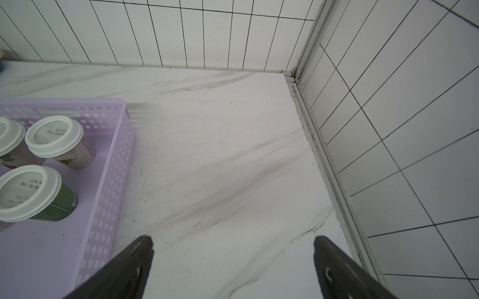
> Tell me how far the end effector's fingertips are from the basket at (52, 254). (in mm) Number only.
325
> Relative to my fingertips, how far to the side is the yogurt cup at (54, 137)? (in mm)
left by 294
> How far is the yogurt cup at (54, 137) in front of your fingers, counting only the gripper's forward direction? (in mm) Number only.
186
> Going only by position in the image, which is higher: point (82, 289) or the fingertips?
the fingertips
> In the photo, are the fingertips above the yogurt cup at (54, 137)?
no
